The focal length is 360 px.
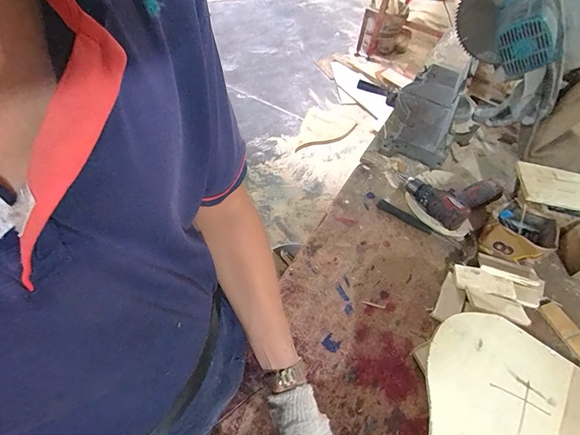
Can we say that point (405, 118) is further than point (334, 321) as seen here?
Yes

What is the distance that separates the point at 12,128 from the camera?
0.164 metres

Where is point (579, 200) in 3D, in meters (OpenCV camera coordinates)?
(0.629, -0.037, 0.776)

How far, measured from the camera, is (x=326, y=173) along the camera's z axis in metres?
1.876

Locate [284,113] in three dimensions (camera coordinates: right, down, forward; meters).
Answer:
(-0.034, -0.618, 2.132)

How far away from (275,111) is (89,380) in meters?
2.048

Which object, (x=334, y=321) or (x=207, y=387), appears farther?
(x=334, y=321)

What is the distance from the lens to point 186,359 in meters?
0.349

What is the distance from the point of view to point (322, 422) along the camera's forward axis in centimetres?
42.1

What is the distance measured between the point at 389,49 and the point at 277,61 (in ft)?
2.768

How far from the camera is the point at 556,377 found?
19.02 inches

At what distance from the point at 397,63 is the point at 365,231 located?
2120 mm

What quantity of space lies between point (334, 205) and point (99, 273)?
627 millimetres

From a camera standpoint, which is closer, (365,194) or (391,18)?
(365,194)

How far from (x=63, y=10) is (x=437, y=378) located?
1.748 feet

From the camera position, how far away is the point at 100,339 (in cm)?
25.1

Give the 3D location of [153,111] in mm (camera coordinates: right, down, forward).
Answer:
(-92, -71, 240)

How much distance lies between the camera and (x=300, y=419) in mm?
413

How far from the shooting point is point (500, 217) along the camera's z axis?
76.6cm

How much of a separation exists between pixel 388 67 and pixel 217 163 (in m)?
2.410

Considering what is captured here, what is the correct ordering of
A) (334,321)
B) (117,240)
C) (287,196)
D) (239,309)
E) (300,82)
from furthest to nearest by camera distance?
(300,82) → (287,196) → (334,321) → (239,309) → (117,240)

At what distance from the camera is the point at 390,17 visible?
237.7 centimetres

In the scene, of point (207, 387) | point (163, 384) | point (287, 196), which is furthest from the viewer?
point (287, 196)
